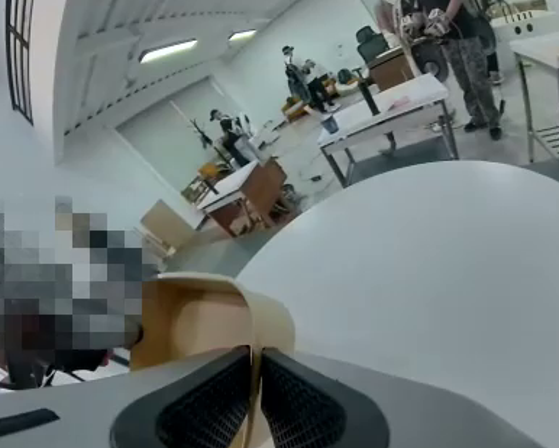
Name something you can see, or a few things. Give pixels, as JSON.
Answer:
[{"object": "container", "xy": [203, 313]}]

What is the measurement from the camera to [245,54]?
5.428 m

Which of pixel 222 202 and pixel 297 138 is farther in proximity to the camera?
pixel 297 138

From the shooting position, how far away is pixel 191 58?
4400mm

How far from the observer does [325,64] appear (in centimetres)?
531.1

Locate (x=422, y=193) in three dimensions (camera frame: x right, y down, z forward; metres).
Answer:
(0.187, -0.042, 0.265)

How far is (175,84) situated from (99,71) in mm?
2757

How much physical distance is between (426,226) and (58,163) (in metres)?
4.504

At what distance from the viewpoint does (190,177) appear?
4.509 m

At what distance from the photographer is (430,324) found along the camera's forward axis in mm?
164

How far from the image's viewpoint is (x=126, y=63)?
2509 mm

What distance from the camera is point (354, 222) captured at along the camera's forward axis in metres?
0.307

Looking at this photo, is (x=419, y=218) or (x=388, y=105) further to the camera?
(x=388, y=105)

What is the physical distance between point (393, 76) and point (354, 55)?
3.429 m

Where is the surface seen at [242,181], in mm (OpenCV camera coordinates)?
(-295, -342, 1743)

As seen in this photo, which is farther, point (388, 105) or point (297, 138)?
point (297, 138)

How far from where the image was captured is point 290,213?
2.236 metres

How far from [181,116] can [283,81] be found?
3.095 meters
